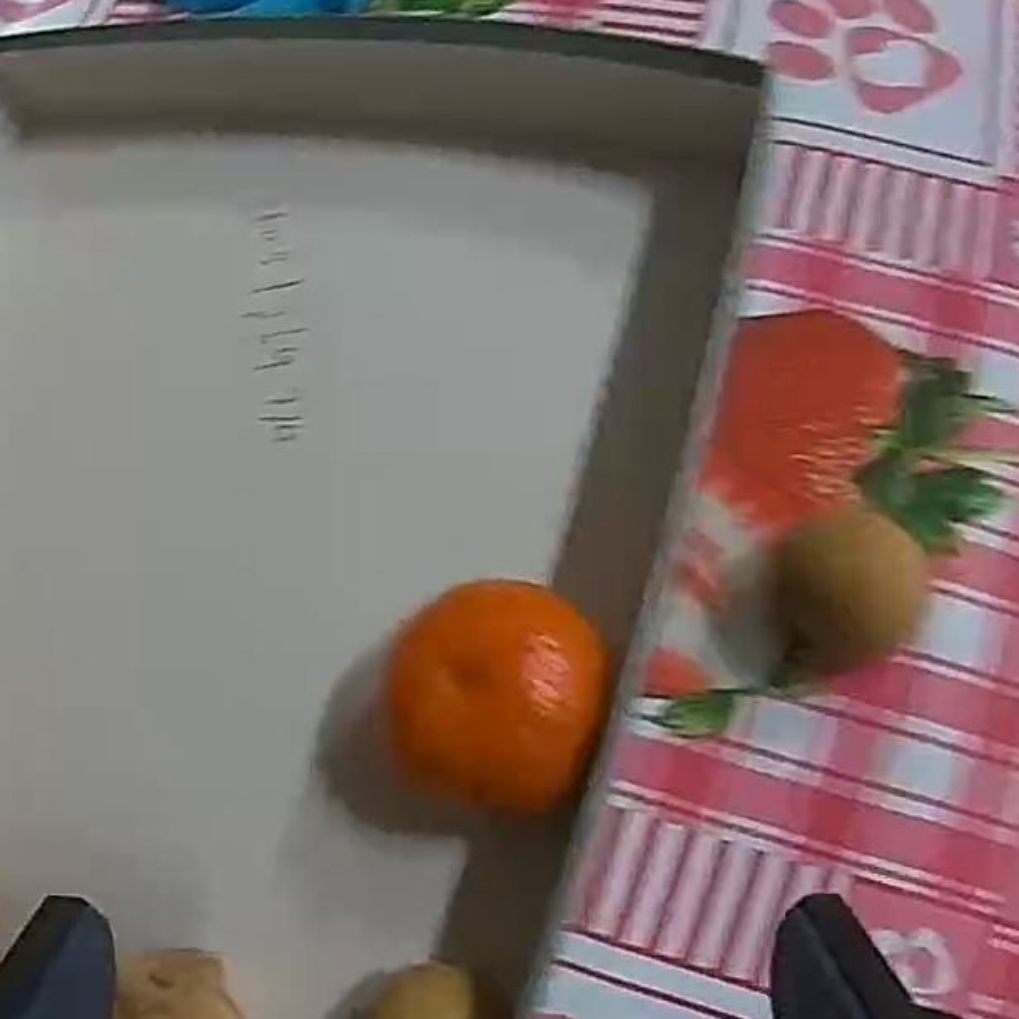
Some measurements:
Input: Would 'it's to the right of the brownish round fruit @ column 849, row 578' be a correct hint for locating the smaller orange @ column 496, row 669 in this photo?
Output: No
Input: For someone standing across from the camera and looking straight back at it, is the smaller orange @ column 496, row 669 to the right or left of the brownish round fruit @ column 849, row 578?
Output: Right
